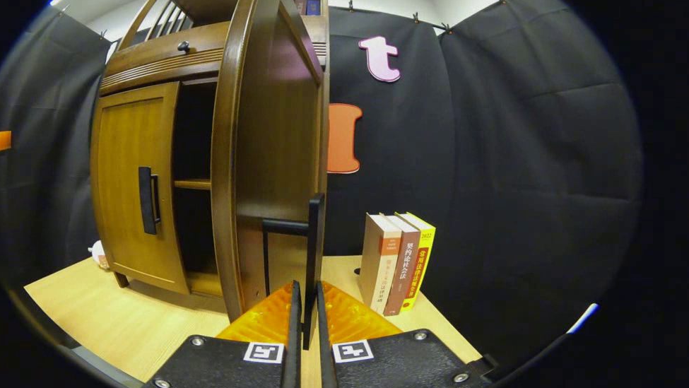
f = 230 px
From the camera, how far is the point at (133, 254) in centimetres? 33 cm.
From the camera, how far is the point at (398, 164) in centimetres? 93 cm.
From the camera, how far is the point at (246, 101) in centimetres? 13 cm.
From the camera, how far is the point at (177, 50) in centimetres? 26 cm.
